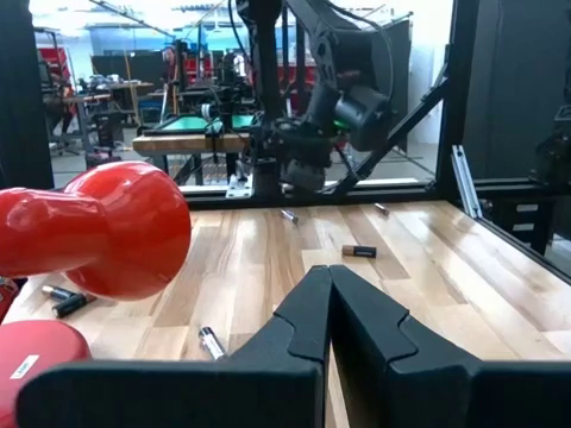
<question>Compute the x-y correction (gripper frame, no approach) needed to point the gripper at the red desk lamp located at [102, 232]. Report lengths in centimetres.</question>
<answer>It's 15 cm to the left and 5 cm down.</answer>
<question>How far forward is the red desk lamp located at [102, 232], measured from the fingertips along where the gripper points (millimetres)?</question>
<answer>I'd say 162 mm.</answer>
